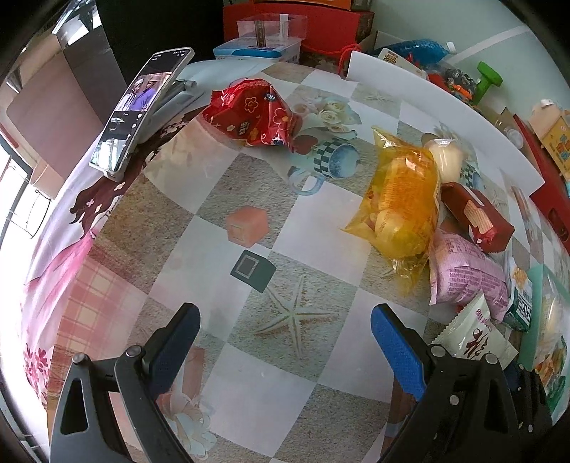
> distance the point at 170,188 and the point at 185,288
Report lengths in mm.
73 mm
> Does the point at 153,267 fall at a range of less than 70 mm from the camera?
No
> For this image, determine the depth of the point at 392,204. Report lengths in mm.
111 mm
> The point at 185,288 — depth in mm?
132 mm
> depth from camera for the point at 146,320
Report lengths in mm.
120 mm
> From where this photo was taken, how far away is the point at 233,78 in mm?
224 mm
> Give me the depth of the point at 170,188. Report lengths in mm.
142 mm
